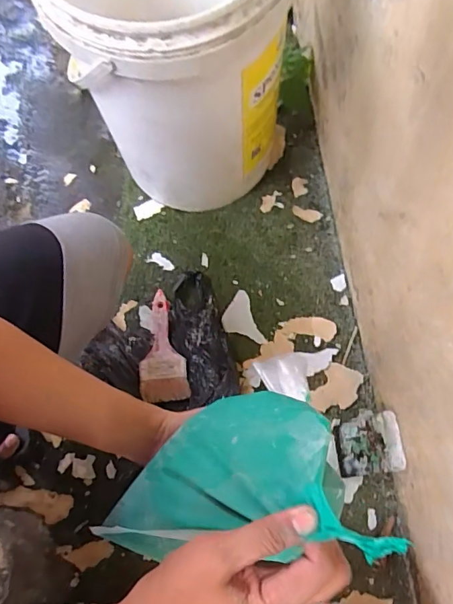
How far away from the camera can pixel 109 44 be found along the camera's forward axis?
0.56m

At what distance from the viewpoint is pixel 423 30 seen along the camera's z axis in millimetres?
495

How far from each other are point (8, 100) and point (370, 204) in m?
0.80

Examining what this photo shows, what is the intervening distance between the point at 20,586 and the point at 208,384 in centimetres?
40.2

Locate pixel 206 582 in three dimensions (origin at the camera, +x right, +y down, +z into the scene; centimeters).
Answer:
(-1.2, 16.5, 24.4)

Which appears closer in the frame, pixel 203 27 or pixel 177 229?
pixel 203 27

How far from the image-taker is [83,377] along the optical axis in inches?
18.60

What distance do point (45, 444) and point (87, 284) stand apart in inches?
12.22

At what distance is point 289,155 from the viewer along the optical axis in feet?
3.01

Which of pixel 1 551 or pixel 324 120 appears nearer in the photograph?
pixel 1 551

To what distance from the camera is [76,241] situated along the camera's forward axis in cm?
60.4

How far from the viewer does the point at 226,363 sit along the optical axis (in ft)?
2.40

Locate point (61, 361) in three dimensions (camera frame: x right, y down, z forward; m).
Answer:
(-0.165, 0.068, 0.467)

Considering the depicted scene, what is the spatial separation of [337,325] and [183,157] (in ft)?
1.11

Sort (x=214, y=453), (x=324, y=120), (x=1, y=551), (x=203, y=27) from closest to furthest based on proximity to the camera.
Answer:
1. (x=214, y=453)
2. (x=203, y=27)
3. (x=1, y=551)
4. (x=324, y=120)

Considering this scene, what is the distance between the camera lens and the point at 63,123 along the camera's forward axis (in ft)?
3.33

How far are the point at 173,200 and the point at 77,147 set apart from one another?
25.7 cm

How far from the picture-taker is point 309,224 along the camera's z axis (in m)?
0.84

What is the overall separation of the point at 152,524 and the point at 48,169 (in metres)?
0.79

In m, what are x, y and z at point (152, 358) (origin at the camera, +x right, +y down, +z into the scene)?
(-0.119, 0.104, 0.756)

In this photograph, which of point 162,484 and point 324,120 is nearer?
point 162,484

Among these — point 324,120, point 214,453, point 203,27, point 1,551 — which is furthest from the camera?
point 324,120

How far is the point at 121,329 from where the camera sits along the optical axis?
79.7cm
